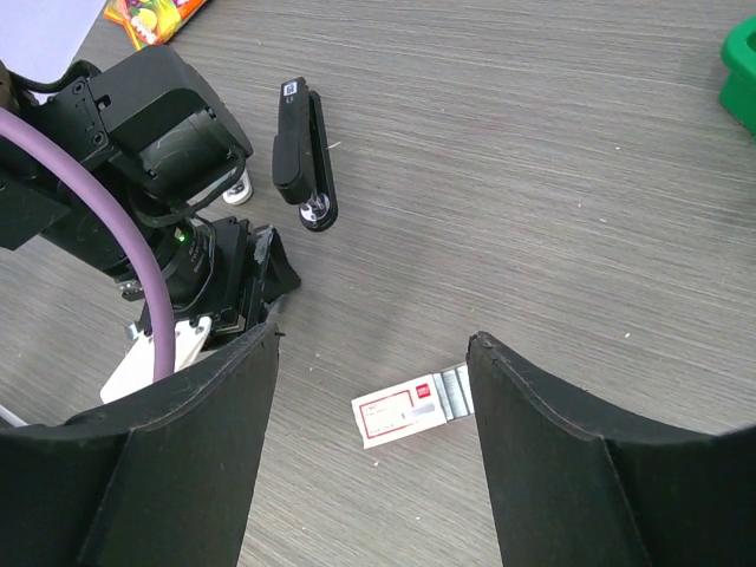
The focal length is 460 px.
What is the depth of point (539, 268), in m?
0.36
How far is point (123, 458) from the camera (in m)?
0.06
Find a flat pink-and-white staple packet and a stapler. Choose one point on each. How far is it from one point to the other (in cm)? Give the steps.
Flat pink-and-white staple packet: pixel (408, 408), depth ≈ 35.3 cm
Stapler: pixel (302, 154), depth ≈ 38.5 cm
Gap in the image plane ≈ 22.0 cm
Depth gap = 38.5 - 35.3 = 3.2 cm
Total distance = √(gap in the image plane² + depth gap²) = √(22.0² + 3.2²) = 22.2 cm
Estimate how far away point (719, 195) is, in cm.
34.1
